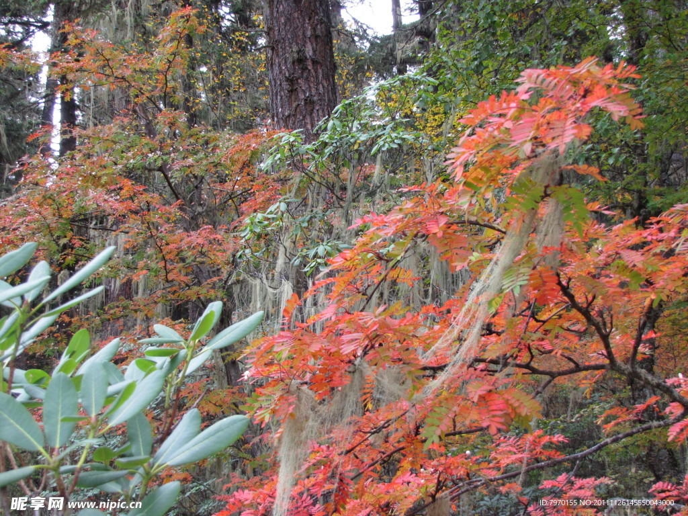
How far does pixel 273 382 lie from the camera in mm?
1553

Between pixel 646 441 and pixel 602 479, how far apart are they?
118 cm

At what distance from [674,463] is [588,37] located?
14.1ft

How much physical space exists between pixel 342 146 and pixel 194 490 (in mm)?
3469

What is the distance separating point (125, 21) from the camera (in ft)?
23.0

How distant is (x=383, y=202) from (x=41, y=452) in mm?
2632

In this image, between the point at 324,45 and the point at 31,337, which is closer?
the point at 31,337

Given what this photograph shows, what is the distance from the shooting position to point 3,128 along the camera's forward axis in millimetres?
8766

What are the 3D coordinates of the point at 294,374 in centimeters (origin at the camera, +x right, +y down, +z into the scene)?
(-17, 40, 155)

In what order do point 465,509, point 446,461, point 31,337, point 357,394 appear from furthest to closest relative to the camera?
point 465,509
point 446,461
point 357,394
point 31,337

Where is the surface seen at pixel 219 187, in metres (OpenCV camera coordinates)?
(-1.20, -0.68, 4.32)

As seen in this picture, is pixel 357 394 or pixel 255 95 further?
pixel 255 95

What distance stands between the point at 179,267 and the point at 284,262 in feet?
5.15

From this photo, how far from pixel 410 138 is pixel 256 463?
302 cm

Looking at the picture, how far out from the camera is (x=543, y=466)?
196 centimetres

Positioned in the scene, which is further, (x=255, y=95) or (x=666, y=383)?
(x=255, y=95)

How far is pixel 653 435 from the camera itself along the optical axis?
3.57m

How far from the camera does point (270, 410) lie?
1.50 meters

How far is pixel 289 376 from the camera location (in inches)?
61.6

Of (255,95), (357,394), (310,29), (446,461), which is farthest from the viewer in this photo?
(255,95)

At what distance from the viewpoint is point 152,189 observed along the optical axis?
5129mm

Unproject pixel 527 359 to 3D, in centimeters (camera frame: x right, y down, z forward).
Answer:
(85, 47, 208)

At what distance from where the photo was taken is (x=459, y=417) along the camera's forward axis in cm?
150
